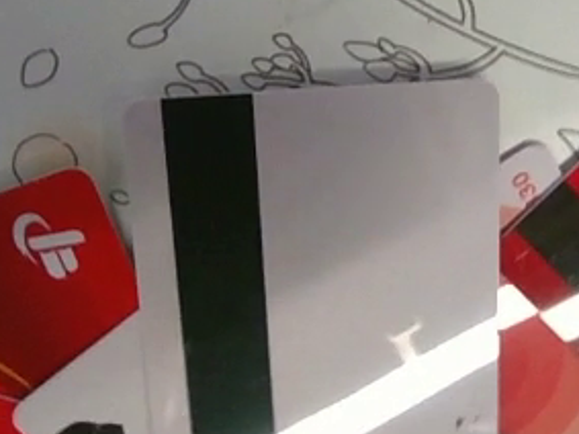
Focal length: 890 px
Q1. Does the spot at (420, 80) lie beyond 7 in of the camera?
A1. no

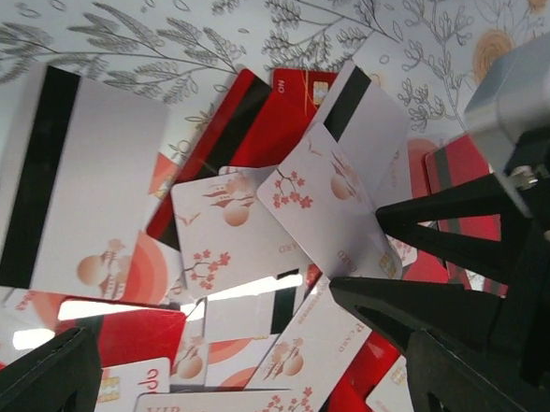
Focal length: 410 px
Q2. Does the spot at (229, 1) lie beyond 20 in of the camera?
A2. no

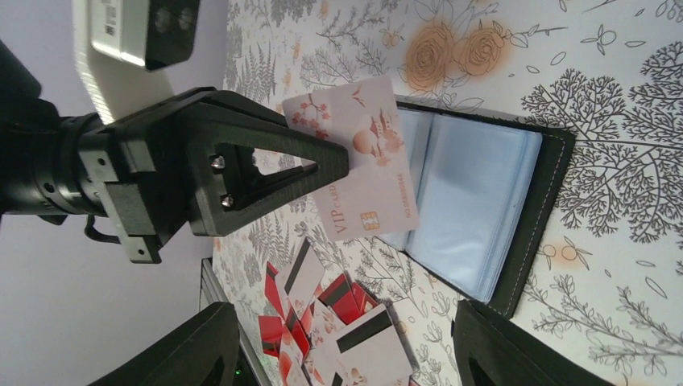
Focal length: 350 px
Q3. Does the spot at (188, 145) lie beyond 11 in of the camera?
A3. no

